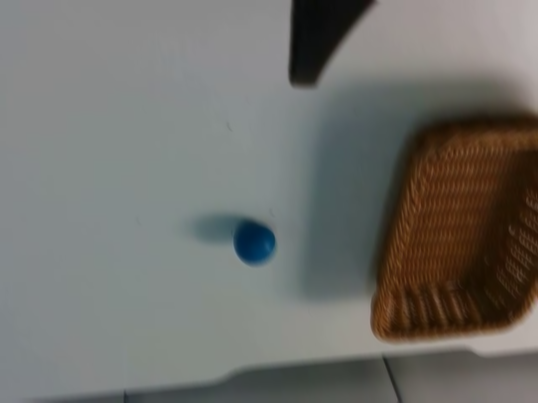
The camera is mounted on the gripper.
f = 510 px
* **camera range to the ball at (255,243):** 51.1 cm
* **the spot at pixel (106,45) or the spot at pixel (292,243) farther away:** the spot at pixel (292,243)
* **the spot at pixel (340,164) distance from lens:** 50.8 cm
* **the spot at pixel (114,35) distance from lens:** 38.8 cm
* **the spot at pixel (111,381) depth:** 69.8 cm
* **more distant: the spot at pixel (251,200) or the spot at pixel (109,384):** the spot at pixel (109,384)
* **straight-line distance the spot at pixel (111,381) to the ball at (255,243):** 34.2 cm
